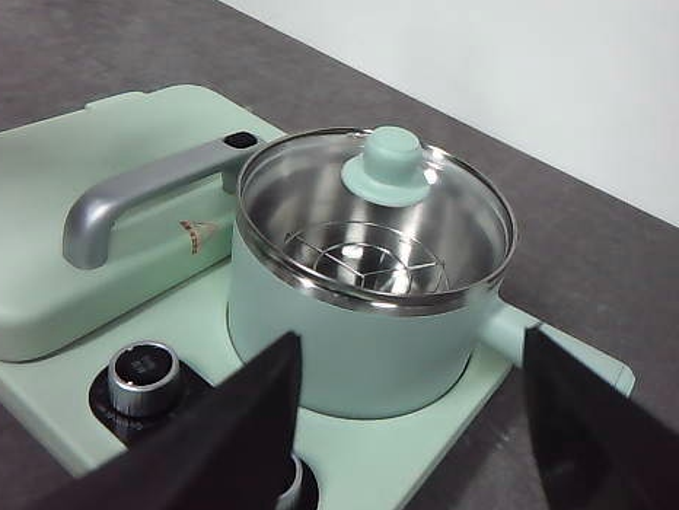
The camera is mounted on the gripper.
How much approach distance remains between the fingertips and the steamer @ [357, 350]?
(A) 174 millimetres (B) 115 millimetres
A
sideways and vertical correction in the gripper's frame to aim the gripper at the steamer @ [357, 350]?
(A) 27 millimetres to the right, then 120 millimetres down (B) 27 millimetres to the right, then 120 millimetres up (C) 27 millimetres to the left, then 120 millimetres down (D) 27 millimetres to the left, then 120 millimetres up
C
